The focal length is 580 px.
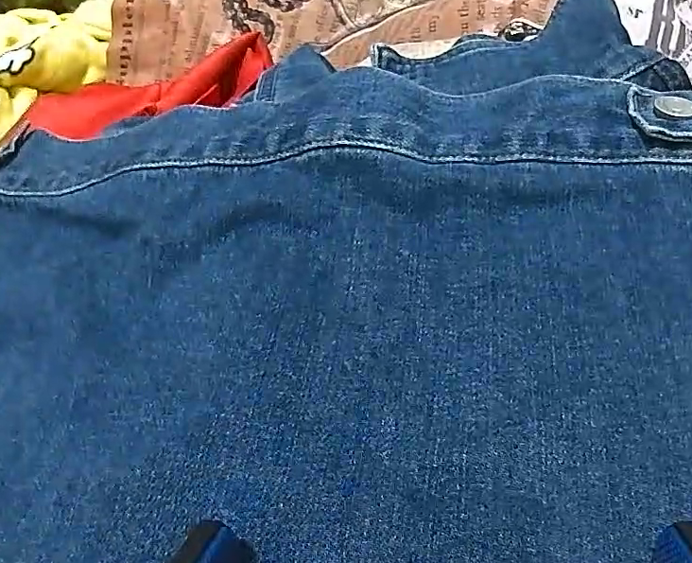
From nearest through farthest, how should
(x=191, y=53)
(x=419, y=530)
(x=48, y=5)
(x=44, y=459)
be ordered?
(x=419, y=530), (x=44, y=459), (x=191, y=53), (x=48, y=5)

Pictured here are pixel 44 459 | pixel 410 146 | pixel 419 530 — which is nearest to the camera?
pixel 419 530

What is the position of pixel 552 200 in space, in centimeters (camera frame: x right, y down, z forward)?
(5.9, -2.5, 16.2)

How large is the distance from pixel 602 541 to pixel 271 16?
1.520ft

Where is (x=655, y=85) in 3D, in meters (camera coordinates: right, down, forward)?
(0.109, -0.077, 0.184)

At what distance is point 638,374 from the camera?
0.12 metres

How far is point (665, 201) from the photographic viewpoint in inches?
6.07

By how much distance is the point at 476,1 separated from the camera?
370mm

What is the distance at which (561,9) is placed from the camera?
9.16 inches

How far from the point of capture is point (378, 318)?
0.15 m

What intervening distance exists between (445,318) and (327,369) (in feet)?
0.10

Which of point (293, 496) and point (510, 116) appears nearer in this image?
point (293, 496)

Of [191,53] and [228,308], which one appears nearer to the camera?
[228,308]

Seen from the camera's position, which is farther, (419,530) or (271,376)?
(271,376)

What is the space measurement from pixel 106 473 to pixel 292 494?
50 millimetres

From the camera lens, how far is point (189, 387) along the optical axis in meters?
0.14

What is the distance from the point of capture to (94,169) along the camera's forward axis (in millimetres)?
213

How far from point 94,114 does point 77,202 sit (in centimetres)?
20.1

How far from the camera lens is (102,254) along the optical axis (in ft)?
0.61

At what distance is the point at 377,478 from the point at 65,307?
0.12 metres

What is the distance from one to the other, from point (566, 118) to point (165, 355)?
142mm

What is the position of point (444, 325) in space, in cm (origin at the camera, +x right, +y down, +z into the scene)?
(2.4, 1.1, 14.2)

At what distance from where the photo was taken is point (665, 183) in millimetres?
158
